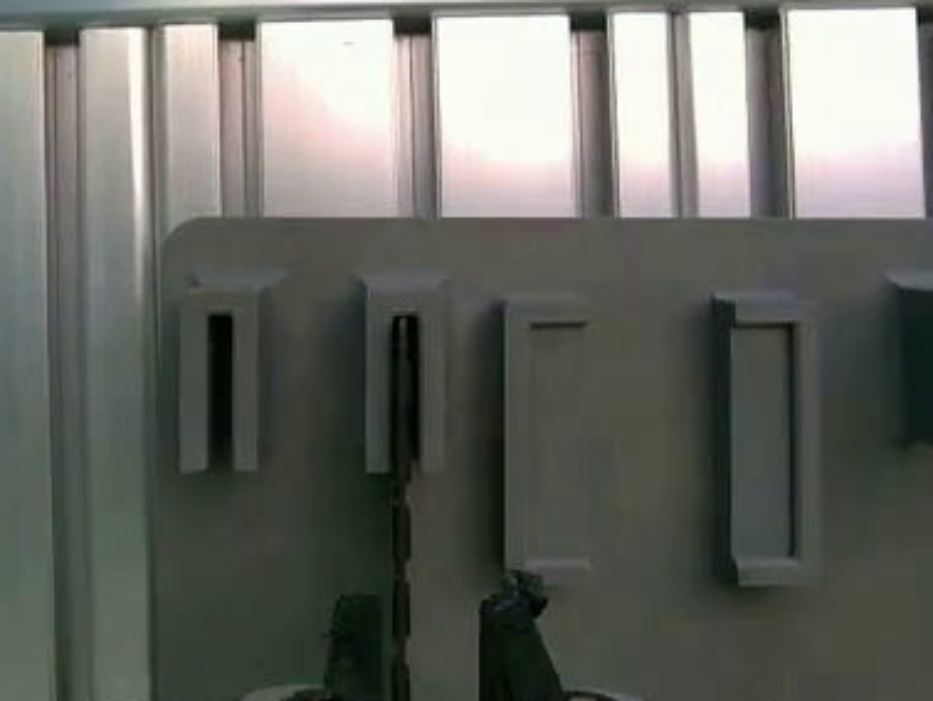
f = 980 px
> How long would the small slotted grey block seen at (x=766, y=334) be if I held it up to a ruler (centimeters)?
6.0 cm
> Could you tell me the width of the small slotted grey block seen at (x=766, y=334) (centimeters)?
1.9 cm
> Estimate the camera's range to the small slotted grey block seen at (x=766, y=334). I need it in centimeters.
20.3 cm
